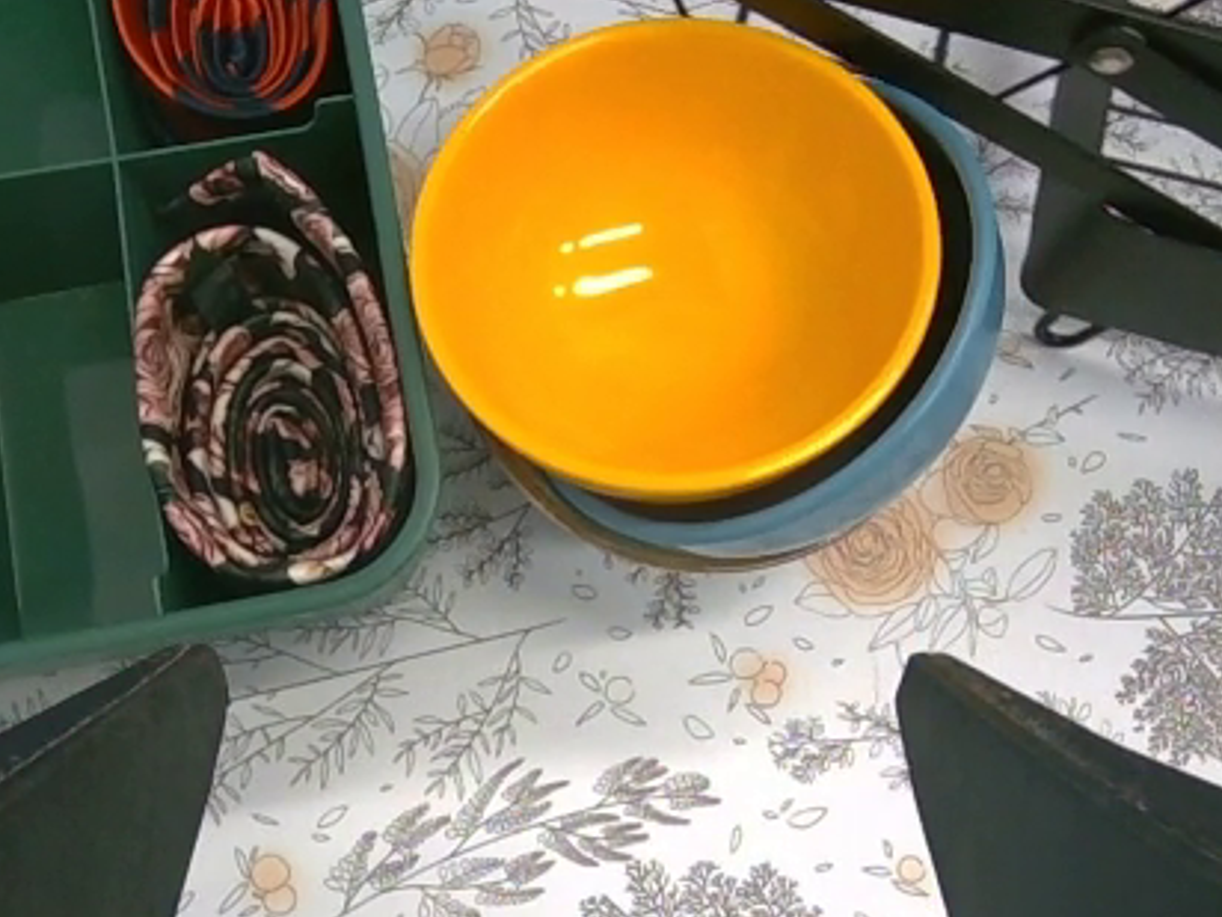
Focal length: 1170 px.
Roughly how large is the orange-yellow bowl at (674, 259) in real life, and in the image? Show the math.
Actual size: about 10.9 cm
Opposite edges: (413, 261), (938, 261)
Size in the image = 938 - 413 = 525 px
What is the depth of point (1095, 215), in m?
0.28
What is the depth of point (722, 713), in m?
0.33
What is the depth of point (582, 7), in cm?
36.5
